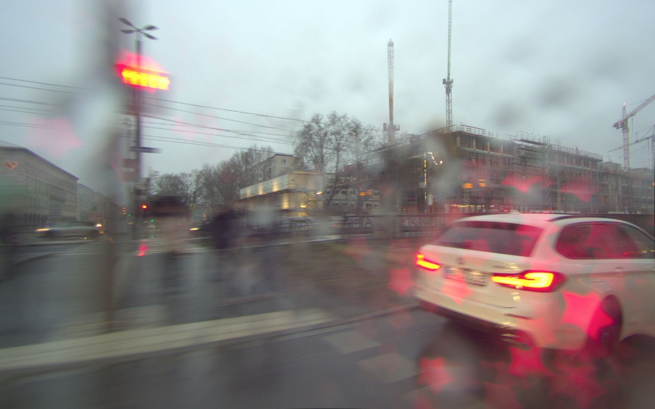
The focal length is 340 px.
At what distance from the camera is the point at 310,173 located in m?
53.7

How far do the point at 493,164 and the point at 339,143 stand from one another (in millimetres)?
39878

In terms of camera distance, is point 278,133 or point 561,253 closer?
point 561,253

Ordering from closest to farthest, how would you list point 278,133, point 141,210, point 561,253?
point 561,253
point 141,210
point 278,133

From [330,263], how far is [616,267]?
640cm

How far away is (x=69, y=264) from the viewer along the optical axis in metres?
8.90

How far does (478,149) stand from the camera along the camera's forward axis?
78.3m

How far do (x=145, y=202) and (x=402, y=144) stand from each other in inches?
2243

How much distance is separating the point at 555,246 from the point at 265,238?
13.7 ft

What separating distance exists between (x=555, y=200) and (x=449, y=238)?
24.8 meters

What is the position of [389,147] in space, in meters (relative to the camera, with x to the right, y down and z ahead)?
(10.62, -10.23, 60.21)

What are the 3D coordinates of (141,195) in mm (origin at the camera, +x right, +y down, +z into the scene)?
(-3314, -193, 5916)

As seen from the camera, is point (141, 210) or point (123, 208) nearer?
point (141, 210)

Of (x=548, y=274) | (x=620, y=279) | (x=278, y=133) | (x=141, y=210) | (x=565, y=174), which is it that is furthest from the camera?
(x=565, y=174)

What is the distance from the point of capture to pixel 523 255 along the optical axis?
2.84 m

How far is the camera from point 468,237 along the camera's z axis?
3102 mm

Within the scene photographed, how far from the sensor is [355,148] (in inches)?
2651

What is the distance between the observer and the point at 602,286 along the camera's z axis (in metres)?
3.33

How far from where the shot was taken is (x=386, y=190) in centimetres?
6249

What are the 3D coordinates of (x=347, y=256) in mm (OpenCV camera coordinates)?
(532, 1479, 10359)

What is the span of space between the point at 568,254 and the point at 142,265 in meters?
6.16

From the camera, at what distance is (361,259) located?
9878mm
